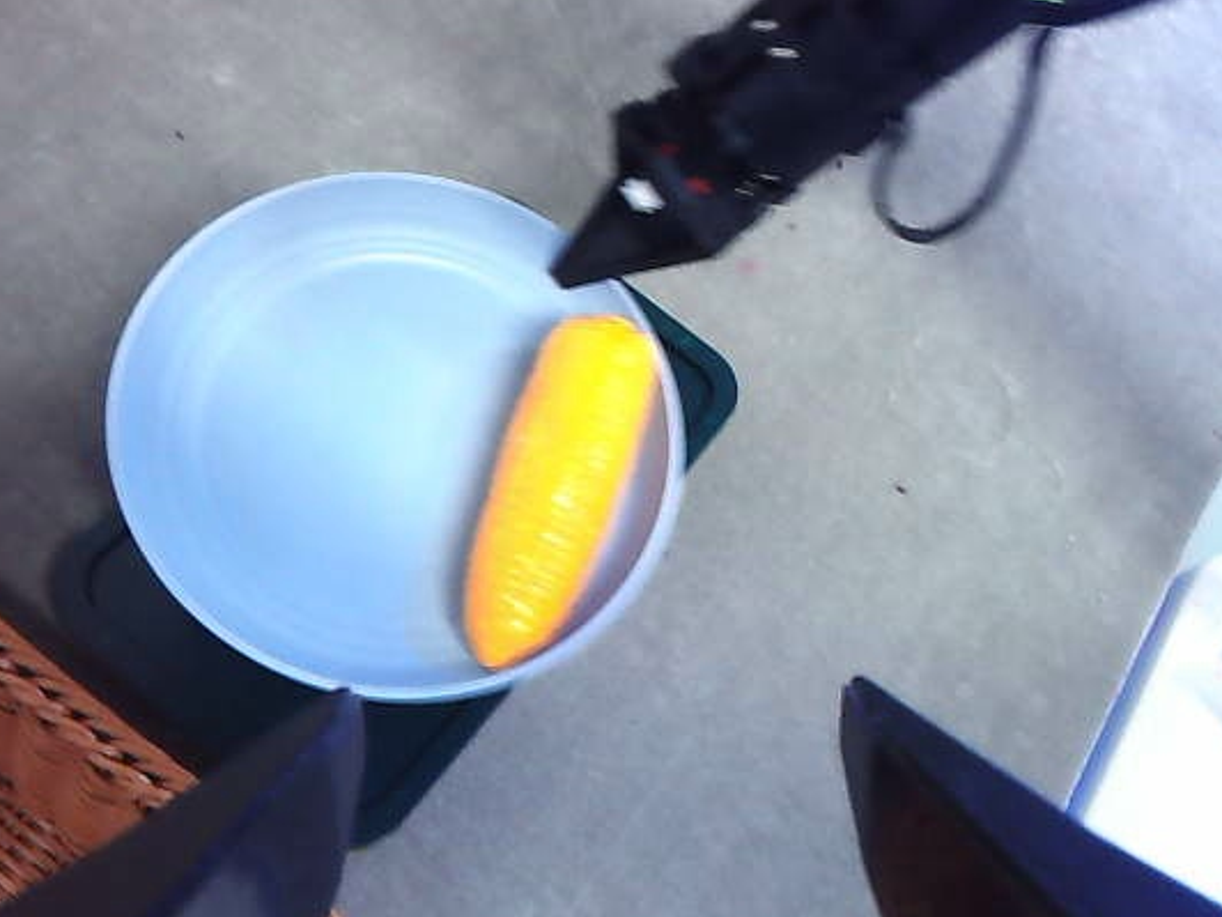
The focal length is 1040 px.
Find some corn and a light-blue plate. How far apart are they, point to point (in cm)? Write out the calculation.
Corn: at (570, 447), depth ≈ 40.6 cm
Light-blue plate: at (325, 357), depth ≈ 43.5 cm
Offset across the image ≈ 11.0 cm
Depth offset = 43.5 - 40.6 = 2.9 cm
Total distance = √(offset across the image² + depth offset²) = √(11.0² + 2.9²) = 11.4 cm
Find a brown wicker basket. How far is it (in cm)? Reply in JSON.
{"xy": [65, 775], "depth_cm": 33.8}
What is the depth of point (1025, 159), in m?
0.599
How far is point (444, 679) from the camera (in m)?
0.389
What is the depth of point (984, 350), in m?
0.539
